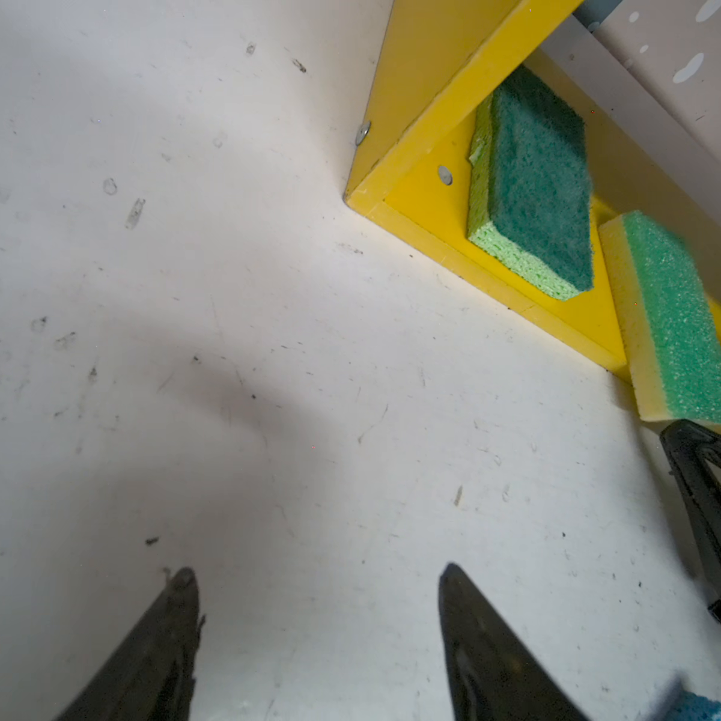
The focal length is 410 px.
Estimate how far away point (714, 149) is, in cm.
48.8
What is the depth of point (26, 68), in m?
0.130
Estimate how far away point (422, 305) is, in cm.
18.5
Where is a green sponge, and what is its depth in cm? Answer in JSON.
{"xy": [530, 193], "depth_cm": 19.2}
